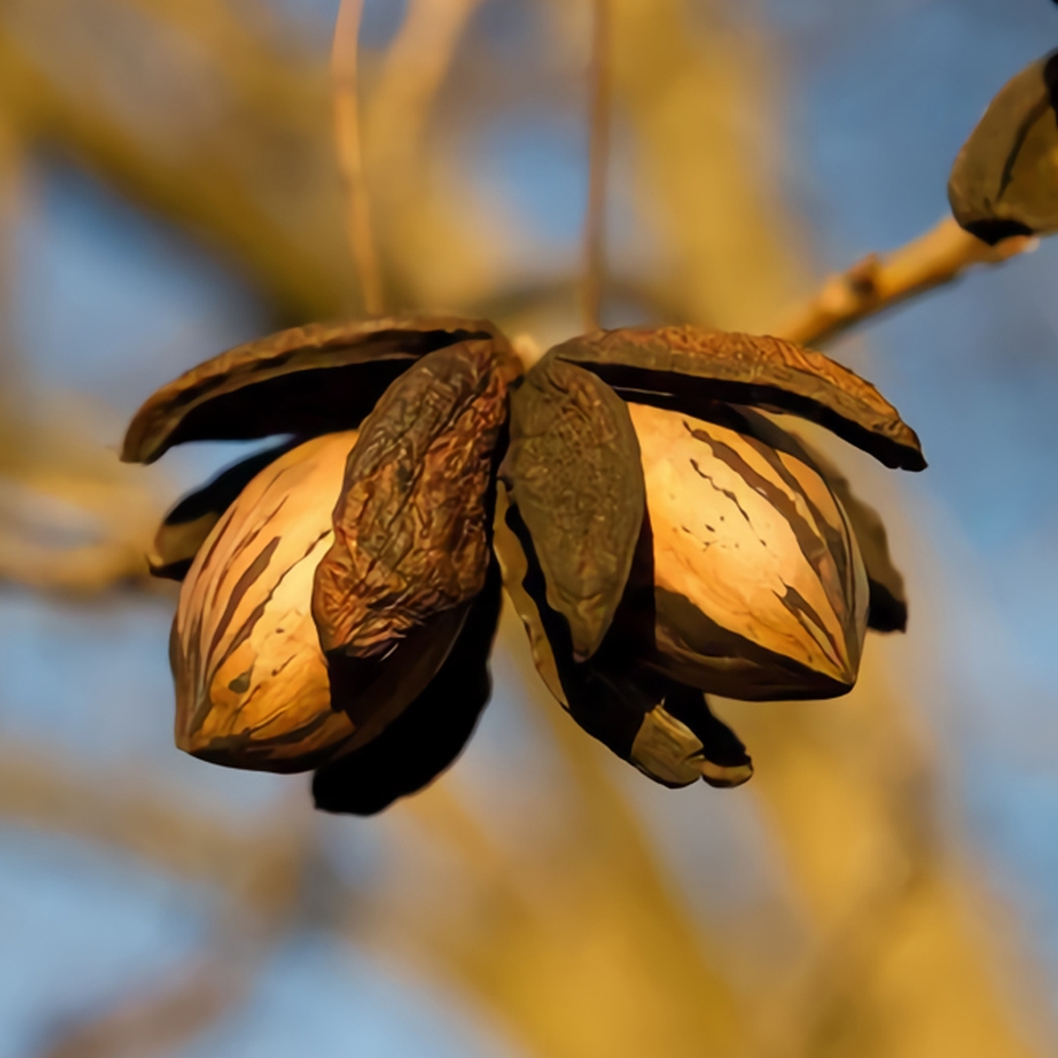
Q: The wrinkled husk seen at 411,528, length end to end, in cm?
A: 4 centimetres
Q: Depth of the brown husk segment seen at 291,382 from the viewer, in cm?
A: 15 centimetres
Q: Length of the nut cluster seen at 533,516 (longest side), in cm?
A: 7 centimetres
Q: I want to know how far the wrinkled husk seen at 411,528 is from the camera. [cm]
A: 14 centimetres
